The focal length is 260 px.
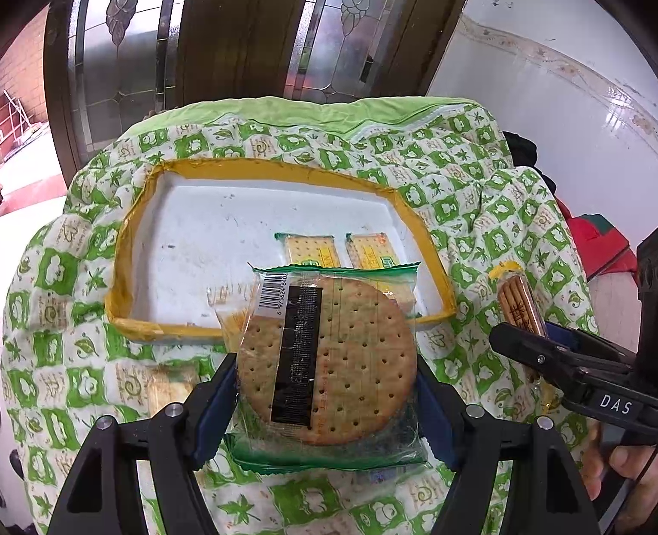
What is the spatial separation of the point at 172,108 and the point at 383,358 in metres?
1.108

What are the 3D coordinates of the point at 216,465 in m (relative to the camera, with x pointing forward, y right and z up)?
(0.132, -0.078, -0.136)

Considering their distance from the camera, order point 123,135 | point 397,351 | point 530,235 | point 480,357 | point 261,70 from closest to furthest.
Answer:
point 397,351 < point 480,357 < point 530,235 < point 123,135 < point 261,70

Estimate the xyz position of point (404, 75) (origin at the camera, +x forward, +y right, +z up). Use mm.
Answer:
(846, 315, 801)

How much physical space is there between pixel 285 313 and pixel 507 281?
0.128 meters

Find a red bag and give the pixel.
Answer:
[594,244]

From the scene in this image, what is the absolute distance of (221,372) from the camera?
0.298 ft

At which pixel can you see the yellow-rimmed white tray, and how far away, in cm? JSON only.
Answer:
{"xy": [190, 248], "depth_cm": 22.0}

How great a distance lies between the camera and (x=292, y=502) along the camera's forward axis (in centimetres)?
12.7

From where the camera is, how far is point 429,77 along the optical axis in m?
0.839

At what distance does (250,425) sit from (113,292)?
134 millimetres

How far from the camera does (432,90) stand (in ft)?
2.892

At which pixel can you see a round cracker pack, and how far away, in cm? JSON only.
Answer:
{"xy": [328, 360], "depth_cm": 9.7}

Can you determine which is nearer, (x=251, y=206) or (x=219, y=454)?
(x=219, y=454)

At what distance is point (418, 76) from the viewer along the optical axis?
0.850 m

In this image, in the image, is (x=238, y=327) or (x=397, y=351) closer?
(x=397, y=351)

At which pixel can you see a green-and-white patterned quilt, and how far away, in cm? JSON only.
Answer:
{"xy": [478, 214], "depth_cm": 36.4}

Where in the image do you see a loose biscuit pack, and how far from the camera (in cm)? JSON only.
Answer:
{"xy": [169, 385], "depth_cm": 14.4}

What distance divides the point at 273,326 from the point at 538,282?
0.325m

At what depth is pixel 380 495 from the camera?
143 mm

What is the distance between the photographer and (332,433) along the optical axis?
0.265 feet

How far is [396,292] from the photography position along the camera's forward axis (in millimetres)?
123
